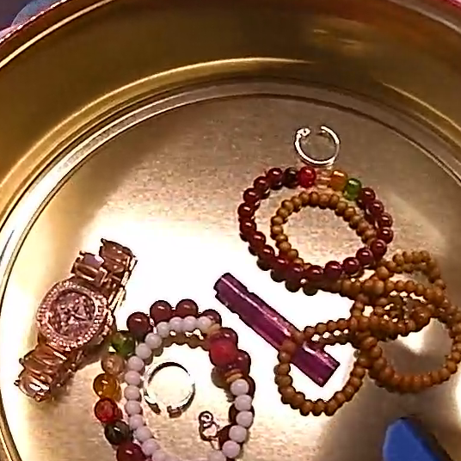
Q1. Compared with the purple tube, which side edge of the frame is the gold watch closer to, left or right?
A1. Left.

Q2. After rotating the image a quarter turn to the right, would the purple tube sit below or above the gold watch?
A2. Below.

